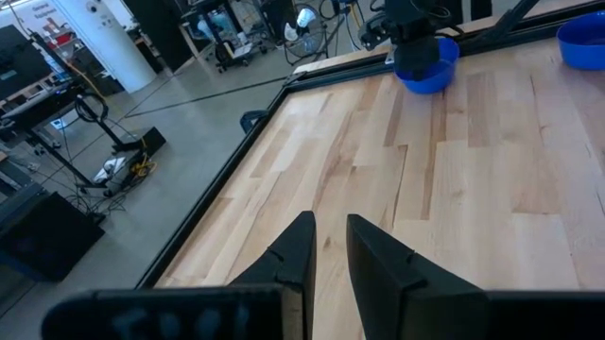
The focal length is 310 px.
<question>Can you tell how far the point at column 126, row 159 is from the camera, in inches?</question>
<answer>Depth: 124.3 in.</answer>
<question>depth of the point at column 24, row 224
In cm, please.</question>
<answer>211.5 cm from the camera.</answer>
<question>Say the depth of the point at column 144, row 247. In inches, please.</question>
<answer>Depth: 85.0 in.</answer>
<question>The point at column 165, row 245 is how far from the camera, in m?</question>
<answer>0.527 m.</answer>
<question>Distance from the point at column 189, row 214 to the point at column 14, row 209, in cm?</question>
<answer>About 255.0 cm.</answer>
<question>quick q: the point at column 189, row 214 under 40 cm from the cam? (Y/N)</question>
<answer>N.</answer>
